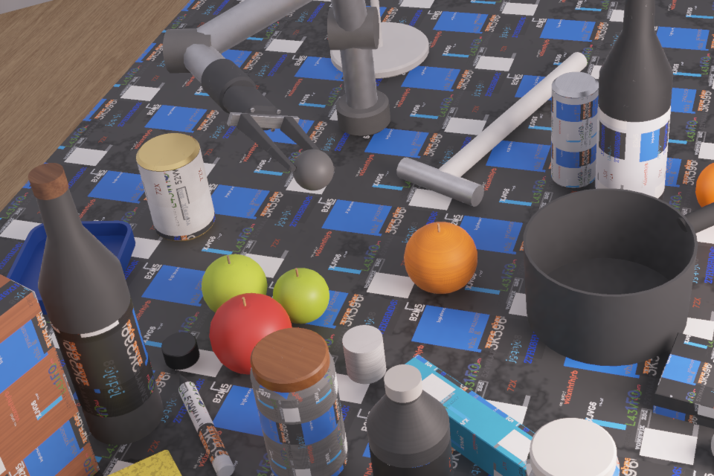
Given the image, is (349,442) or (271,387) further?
(349,442)

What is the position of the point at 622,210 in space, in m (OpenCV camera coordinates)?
(0.280, -0.029, 1.234)

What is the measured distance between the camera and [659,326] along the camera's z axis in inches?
44.56

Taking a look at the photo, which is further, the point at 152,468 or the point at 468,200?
the point at 468,200

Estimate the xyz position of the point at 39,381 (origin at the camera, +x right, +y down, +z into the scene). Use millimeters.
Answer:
(-276, 125, 1014)

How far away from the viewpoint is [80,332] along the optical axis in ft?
3.431

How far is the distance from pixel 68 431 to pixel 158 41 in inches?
33.72

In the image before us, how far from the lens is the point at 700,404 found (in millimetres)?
1070

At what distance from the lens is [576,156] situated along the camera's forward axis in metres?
1.351

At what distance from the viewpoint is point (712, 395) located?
3.532 ft

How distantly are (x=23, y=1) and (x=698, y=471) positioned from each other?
2.982 meters

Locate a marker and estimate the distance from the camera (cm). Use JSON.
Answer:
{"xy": [205, 428], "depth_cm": 112.3}

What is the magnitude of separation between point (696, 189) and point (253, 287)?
507mm

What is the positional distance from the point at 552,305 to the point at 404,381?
0.870 feet

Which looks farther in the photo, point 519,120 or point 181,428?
point 519,120

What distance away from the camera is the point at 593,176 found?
138.3 centimetres

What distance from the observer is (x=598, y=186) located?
51.33 inches

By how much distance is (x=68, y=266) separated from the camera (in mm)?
1016
